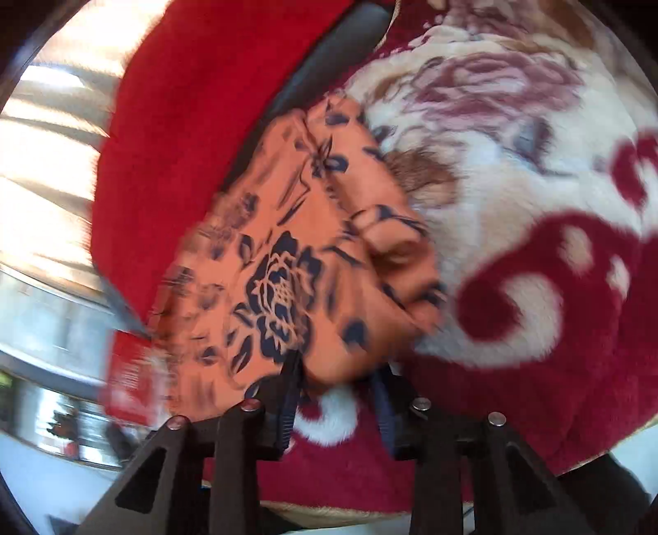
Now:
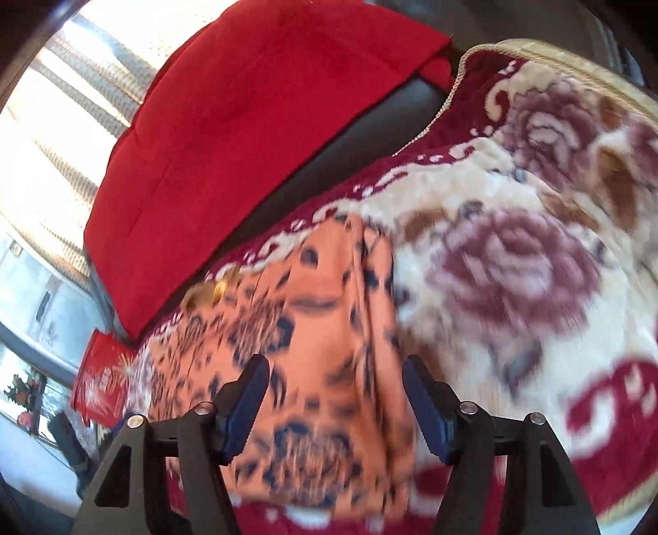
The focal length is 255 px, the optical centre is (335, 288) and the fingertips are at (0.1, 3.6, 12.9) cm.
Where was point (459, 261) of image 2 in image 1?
[429, 89]
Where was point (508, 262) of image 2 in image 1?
[479, 77]
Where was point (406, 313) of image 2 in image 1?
[389, 141]
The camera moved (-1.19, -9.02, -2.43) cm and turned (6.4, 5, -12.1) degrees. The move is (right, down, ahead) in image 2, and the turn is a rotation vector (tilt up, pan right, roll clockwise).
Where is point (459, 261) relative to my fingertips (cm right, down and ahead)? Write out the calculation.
Match in image 1: (429, 89)
Lens distortion: too large to triangulate
Estimated depth: about 17.8 cm
Right of the camera: about 9.6 cm
Down from the camera: about -2.1 cm
From the fingertips = (right, down, depth) - fingertips = (9.6, -2.1, 17.8) - (0.1, 3.6, 12.9) = (9.5, -5.7, 4.9) cm
Is that point where the fingertips would close? no
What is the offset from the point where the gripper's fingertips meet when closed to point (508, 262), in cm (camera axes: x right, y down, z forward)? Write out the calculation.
Match in image 1: (479, 77)
Lens distortion: too large to triangulate
Estimated depth: about 15.1 cm
Right of the camera: about 12.5 cm
Down from the camera: about -1.8 cm
From the fingertips = (right, down, depth) - fingertips = (12.5, -1.8, 15.1) - (0.1, 3.6, 12.9) = (12.4, -5.4, 2.2) cm
Is that point where the fingertips would close? no
